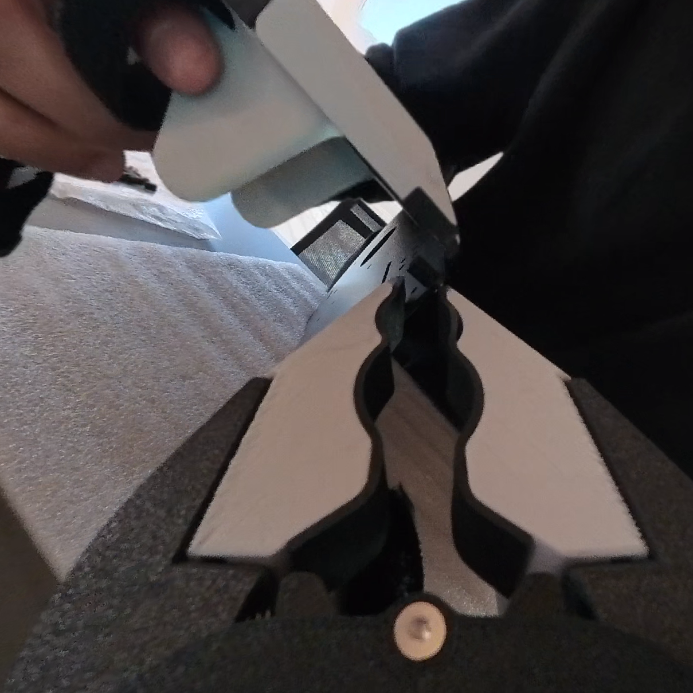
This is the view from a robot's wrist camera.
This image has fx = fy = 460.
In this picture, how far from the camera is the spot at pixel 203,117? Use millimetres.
I'd estimate 120 mm.

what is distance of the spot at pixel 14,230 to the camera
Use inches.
Its depth is about 6.8 in.

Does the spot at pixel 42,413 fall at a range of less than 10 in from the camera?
yes

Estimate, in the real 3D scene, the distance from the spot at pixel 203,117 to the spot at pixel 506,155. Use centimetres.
roughly 26.0 cm

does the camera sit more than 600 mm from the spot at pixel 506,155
no

